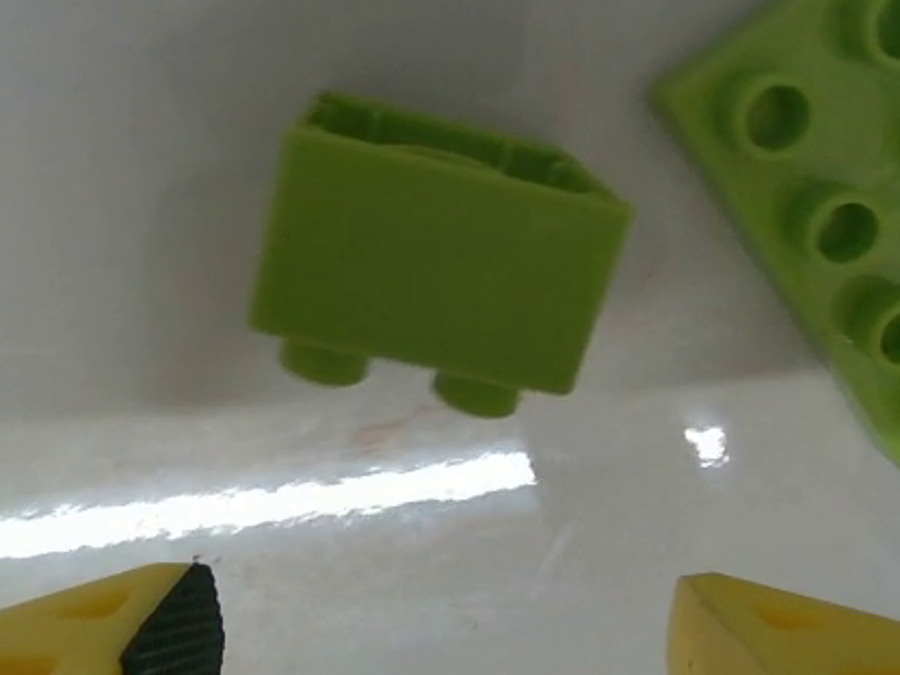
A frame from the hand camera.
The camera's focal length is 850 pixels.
A cursor meant for the tipped lime lego brick seen at x=433, y=249 was placed on the flat lime brick seen at x=894, y=195 by mistake. Which direction, as seen in this photo, corrects it: right or left?

left

If the image were flipped top-to-bottom, would the flat lime brick seen at x=894, y=195 lie to the left or right of the tipped lime lego brick seen at x=433, y=249?

right

